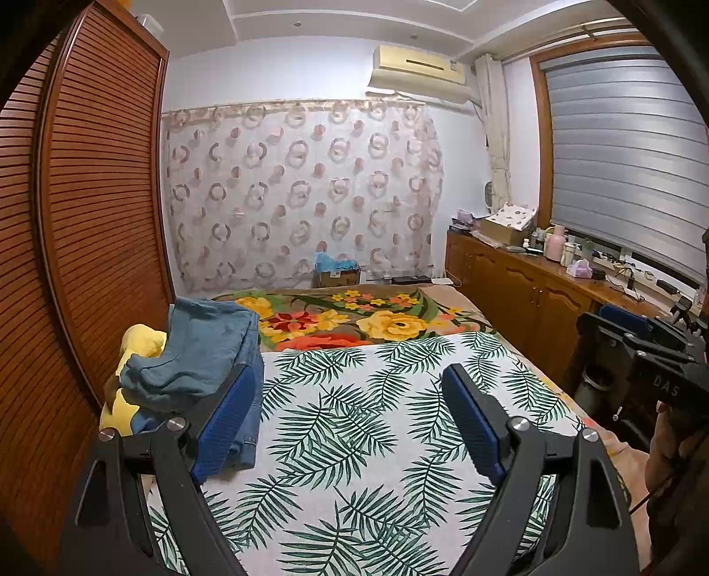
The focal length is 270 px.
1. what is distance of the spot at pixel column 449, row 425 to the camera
Approx. 36.1 centimetres.
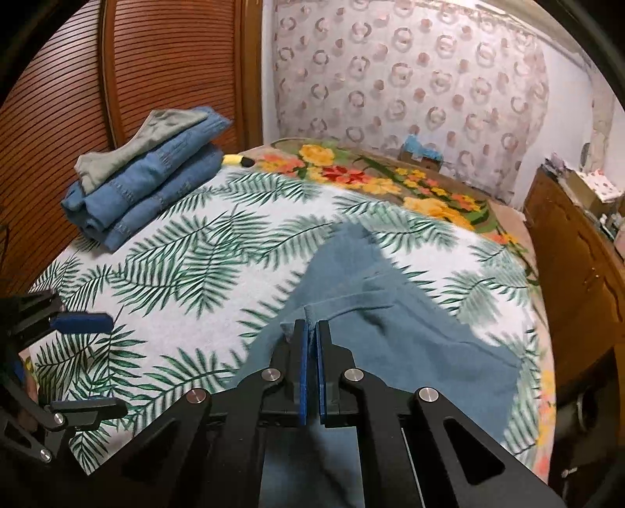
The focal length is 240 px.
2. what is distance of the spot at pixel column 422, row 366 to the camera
Approx. 15.6 centimetres.
